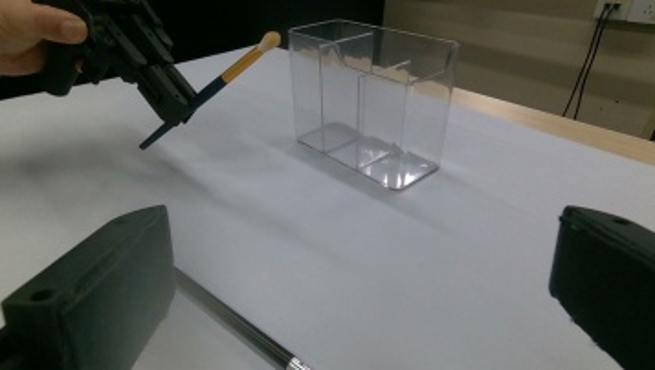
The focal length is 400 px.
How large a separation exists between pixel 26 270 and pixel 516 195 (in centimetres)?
33.1

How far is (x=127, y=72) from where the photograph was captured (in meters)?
0.274

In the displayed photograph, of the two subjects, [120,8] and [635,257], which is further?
[120,8]

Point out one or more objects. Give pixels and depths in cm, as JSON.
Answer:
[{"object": "box", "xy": [375, 99], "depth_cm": 27.7}]

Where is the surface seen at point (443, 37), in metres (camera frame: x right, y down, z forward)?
(0.449, -0.574, 1.561)

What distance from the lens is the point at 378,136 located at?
0.289m

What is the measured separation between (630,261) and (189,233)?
24.7 cm

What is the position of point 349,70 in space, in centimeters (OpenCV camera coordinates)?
(1.6, -8.2, 28.6)

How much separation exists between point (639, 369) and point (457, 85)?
65.11 inches

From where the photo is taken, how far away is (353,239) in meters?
0.258

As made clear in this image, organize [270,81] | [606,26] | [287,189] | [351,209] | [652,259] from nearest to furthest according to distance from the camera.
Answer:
[652,259]
[351,209]
[287,189]
[270,81]
[606,26]

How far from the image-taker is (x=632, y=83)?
3.936 ft

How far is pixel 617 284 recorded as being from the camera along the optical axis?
7.0 centimetres

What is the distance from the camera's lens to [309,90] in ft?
1.091

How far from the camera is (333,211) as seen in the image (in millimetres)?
284

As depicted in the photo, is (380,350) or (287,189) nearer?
(380,350)

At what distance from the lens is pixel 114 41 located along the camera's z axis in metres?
0.269
